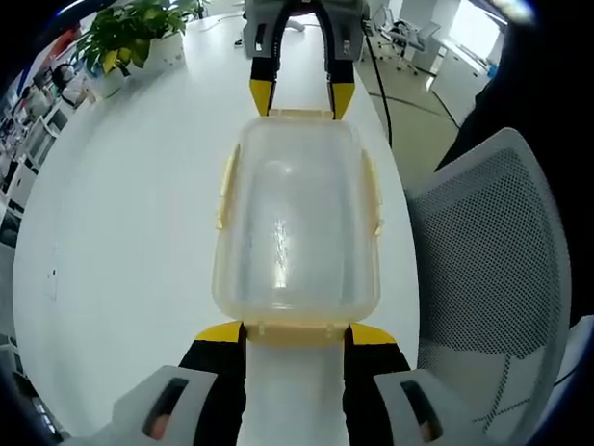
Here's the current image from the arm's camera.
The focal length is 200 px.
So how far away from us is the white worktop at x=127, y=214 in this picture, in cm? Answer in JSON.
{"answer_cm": 20.7}
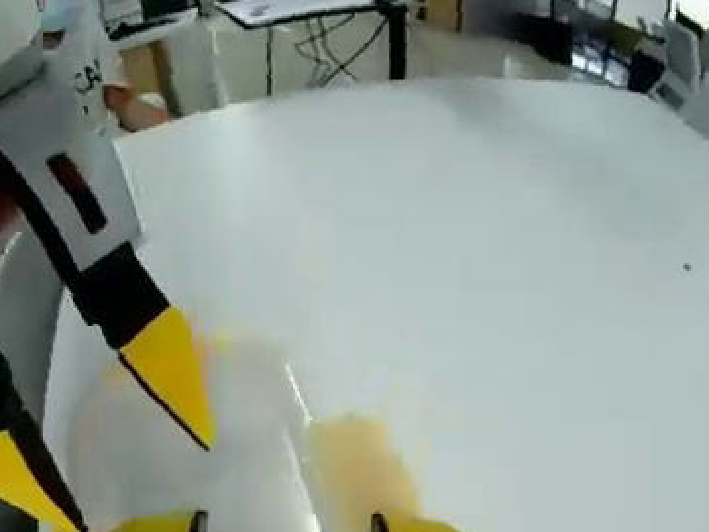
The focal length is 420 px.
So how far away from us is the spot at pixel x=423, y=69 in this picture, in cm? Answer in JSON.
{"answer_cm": 292.6}
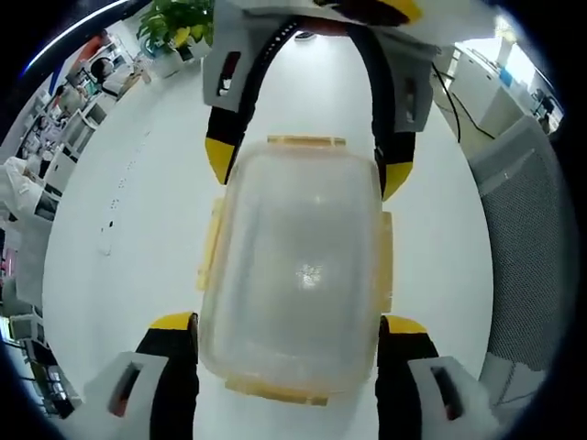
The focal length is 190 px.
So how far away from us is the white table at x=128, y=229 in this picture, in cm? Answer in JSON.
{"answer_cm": 21.9}
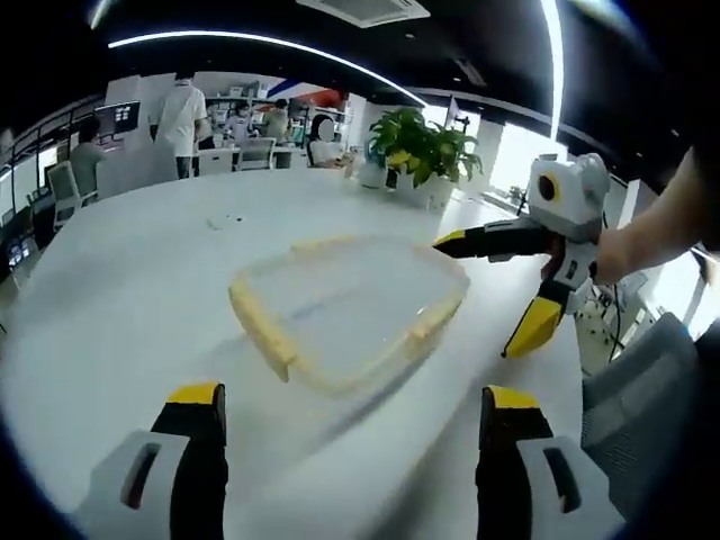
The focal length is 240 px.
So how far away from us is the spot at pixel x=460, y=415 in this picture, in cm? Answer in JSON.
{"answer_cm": 15.2}
